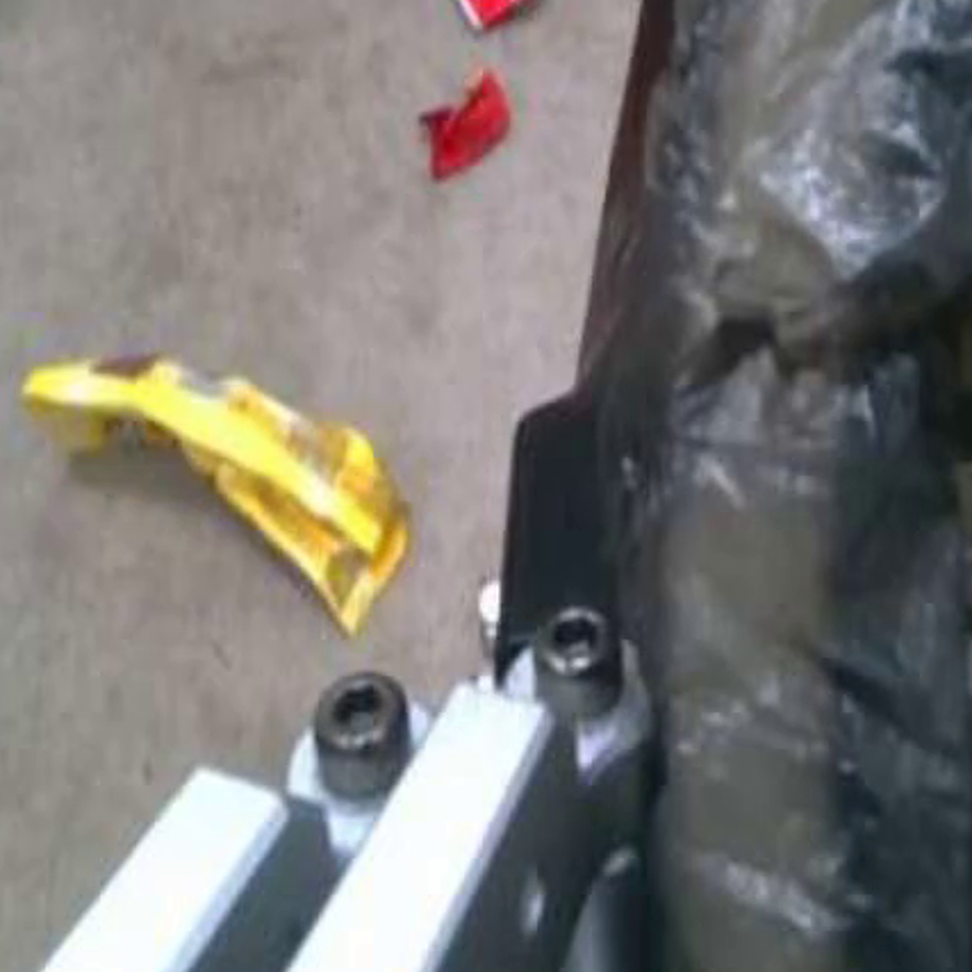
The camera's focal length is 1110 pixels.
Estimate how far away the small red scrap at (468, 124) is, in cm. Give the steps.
Actual size ~ 6.4 cm
Edge pixels: (431, 153), (507, 95)
Apparent size = sqrt((507 - 431)**2 + (153 - 95)**2) = 96 px
Distance from the camera = focal length * actual size / apparent size = 1110 * 6.4 / 96 = 74.0 cm
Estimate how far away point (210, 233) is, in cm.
67.0
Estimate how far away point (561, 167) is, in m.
0.750
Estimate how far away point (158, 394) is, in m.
0.525
